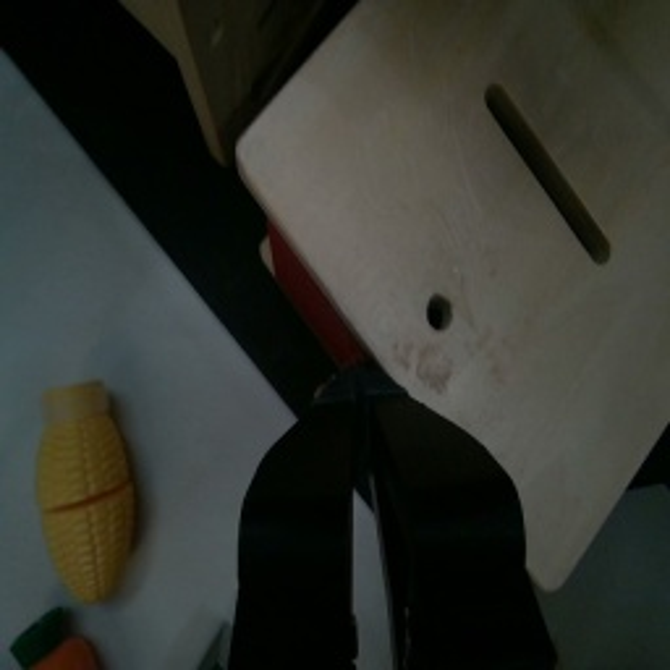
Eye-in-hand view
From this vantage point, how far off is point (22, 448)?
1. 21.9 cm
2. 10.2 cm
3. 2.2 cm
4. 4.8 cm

1

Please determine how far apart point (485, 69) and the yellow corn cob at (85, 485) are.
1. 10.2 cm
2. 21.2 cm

2

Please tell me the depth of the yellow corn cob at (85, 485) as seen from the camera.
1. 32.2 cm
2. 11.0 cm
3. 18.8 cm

3

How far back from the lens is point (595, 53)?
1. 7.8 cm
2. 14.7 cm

2

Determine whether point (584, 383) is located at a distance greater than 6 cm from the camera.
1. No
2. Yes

2

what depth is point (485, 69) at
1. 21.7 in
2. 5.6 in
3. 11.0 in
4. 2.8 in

2

